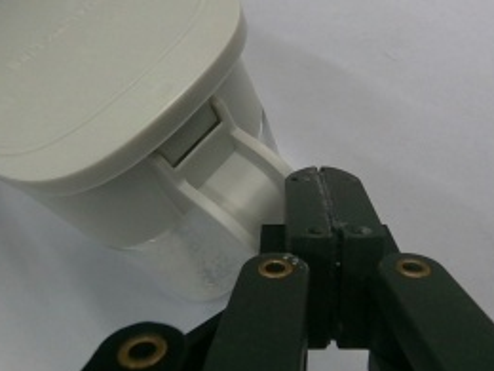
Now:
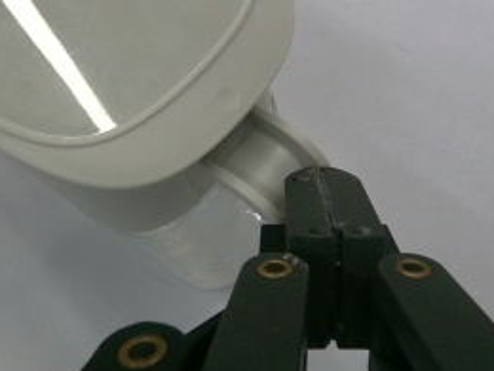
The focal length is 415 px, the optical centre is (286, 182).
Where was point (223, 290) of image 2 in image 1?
[217, 300]
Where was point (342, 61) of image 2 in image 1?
[333, 70]
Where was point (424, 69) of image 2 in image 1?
[413, 75]
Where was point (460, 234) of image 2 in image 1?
[454, 238]
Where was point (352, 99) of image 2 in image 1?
[343, 107]
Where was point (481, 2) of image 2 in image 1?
[468, 8]
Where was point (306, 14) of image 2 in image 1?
[296, 25]
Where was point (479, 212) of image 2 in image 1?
[472, 215]
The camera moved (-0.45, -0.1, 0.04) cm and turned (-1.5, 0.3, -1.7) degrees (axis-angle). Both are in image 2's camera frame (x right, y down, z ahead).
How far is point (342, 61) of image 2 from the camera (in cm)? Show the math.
Match in image 1: (333, 70)
Lens distortion: small
With the camera's turn undone = (333, 70) rotated by (1.5, -0.3, 1.7) degrees = (335, 60)
Parallax in x = 335 - 342 = -7 px, too small to triangulate
Depth by eye ~ 23.7 cm
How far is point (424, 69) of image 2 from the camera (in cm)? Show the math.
Match in image 1: (413, 75)
Lens distortion: small
With the camera's turn undone = (413, 75) rotated by (1.5, -0.3, 1.7) degrees = (415, 67)
Parallax in x = 415 - 424 = -9 px, too small to triangulate
Depth by eye ~ 22.3 cm
